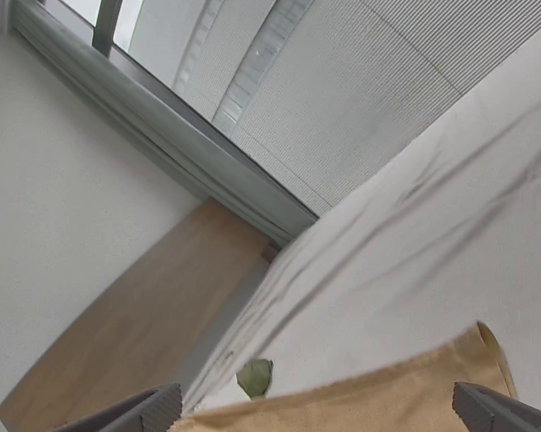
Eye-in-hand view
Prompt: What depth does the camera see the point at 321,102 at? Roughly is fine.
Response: Looks like 1.13m.

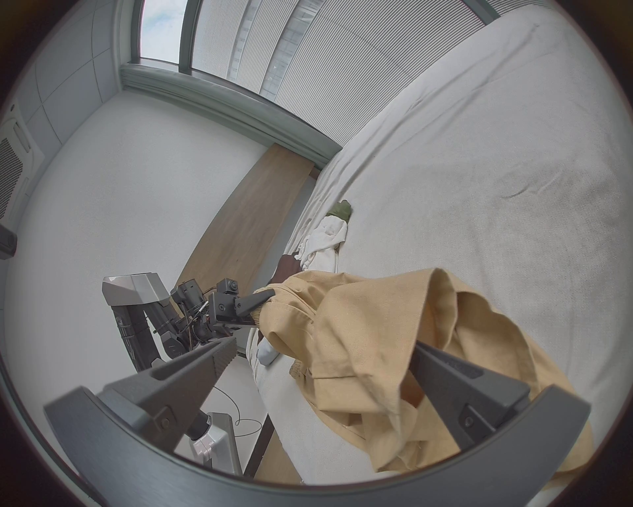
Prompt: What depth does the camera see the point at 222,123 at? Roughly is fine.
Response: Looks like 1.13m.

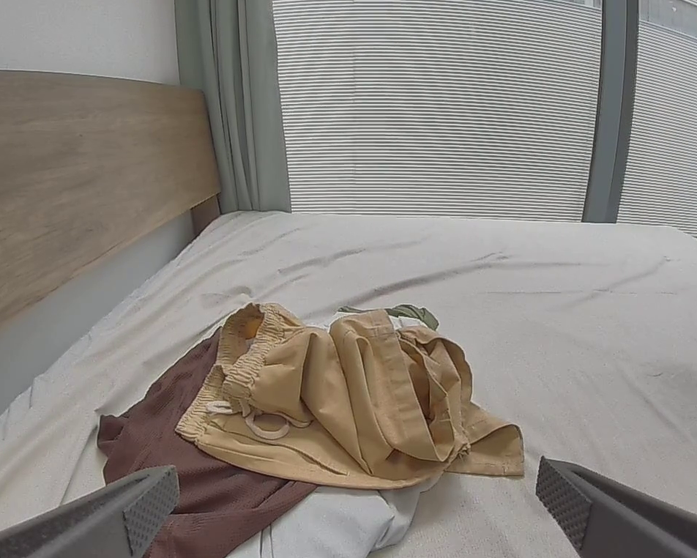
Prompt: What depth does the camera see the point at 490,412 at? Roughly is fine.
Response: Looks like 0.47m.

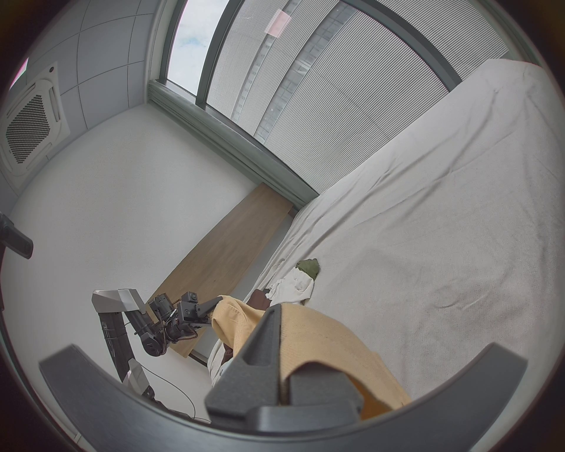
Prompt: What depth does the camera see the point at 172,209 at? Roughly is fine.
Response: Looks like 1.03m.

